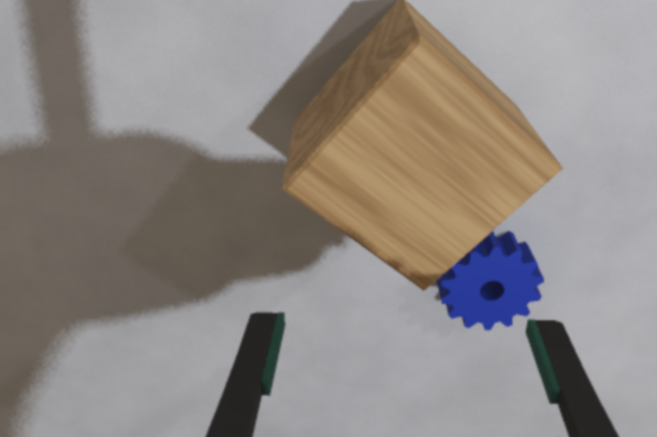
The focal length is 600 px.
sideways and vertical correction to aim the gripper at the cube? Right 2 millimeters and up 38 millimeters.
On which side, left or right, of the fingers is the gear? Right.
Looking at the wrist feed, should the fingers be moved up or down to point at the surface at (43,82)? Up.
Which way should the end effector shift to line up with the surface at (43,82), left or right? Left.
Please estimate how far the cube lies ahead of the gripper tips along its pointing axis. 23 millimeters.
After going 92 millimeters forward, am I still short of the gear? Answer yes or no. No.
